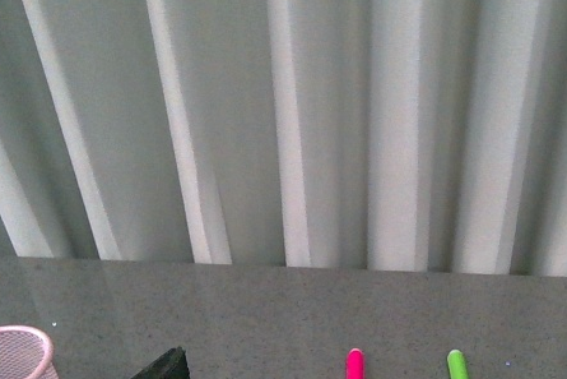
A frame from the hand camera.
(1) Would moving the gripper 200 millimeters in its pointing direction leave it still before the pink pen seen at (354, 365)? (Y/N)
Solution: Y
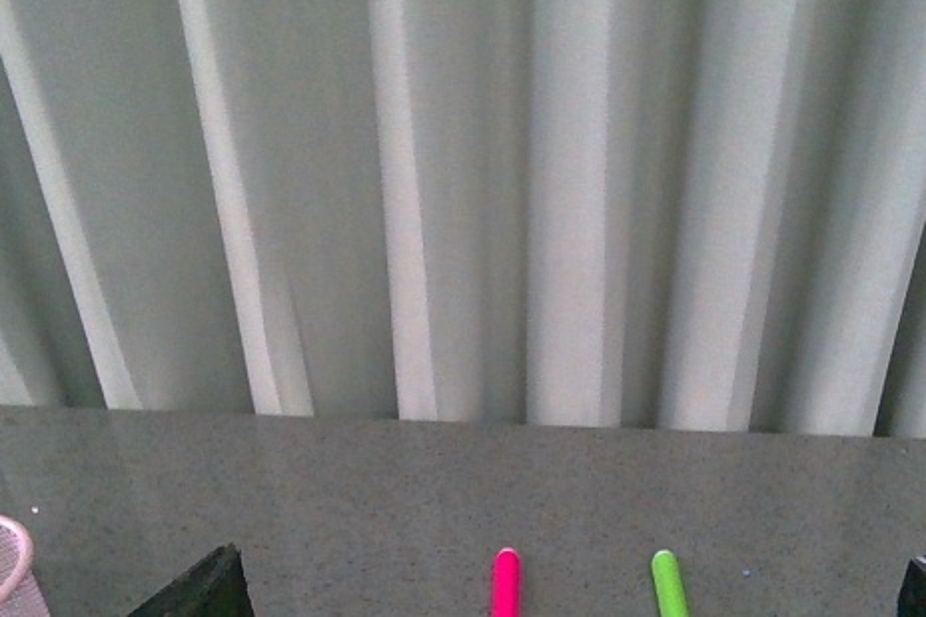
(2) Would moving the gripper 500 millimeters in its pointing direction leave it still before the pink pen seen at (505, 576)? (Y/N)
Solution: N
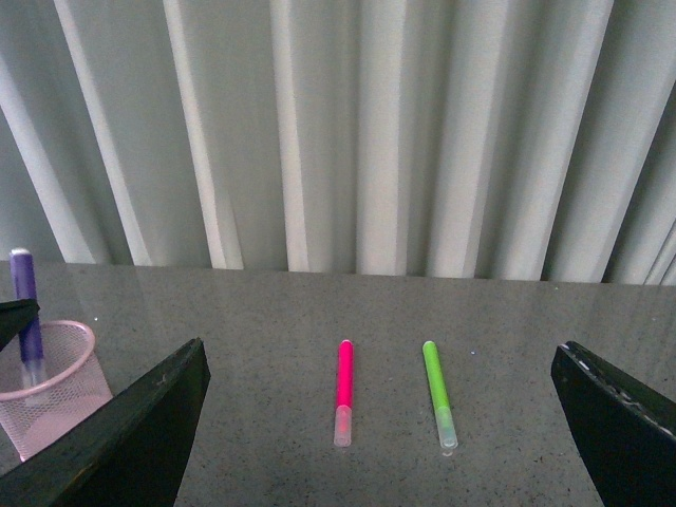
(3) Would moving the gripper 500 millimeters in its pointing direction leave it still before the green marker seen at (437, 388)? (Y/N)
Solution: N
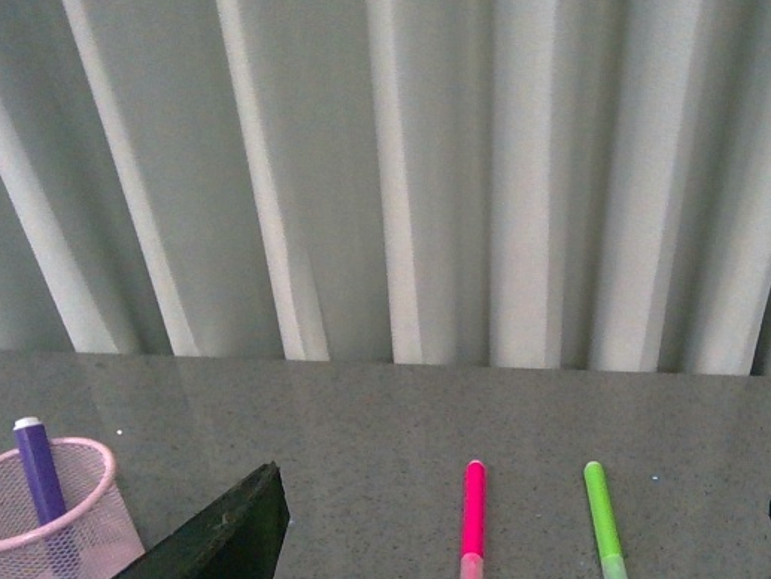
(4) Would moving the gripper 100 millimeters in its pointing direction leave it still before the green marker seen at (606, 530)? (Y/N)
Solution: Y
